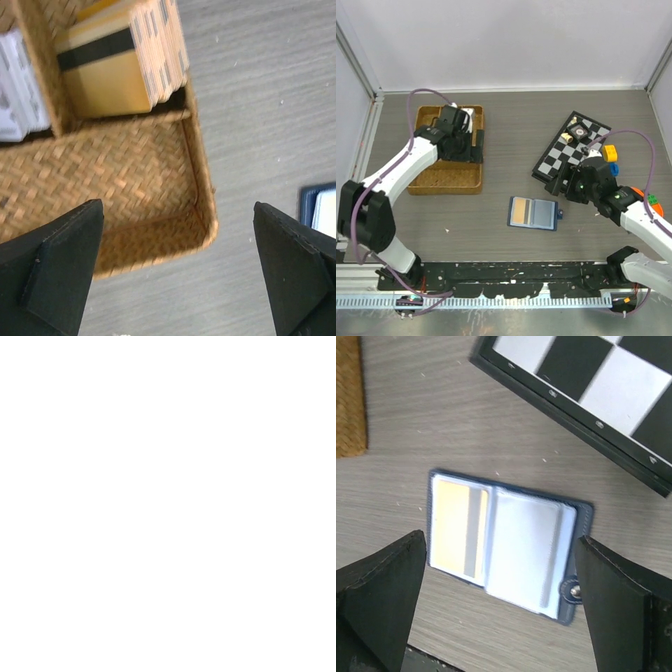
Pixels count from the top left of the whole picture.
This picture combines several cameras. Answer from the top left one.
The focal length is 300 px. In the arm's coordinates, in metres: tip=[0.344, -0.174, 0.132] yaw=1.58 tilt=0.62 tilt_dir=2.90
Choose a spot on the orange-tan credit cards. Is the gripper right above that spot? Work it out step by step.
Orange-tan credit cards: at (120, 63)
Spot straight below the gripper: (154, 154)
Error right in the image ≈ -0.024 m
Error up in the image ≈ 0.069 m
Image right, in the arm's axes = (cos(yaw), sin(yaw)) = (cos(1.58), sin(1.58)) = (-0.009, 1.000)
Image up, in the arm's axes = (-sin(yaw), cos(yaw)) = (-1.000, -0.009)
Move = error right * image right + error up * image up = -0.024 * (-0.009, 1.000) + 0.069 * (-1.000, -0.009) = (-0.069, -0.025) m
Target = tip + move = (0.344, -0.174) + (-0.069, -0.025) = (0.275, -0.199) m
Distance to move = sqrt((-0.069)^2 + (-0.025)^2) = 0.073 m
Lined up (within 0.02 m)? 0.073 >= 0.02, so no
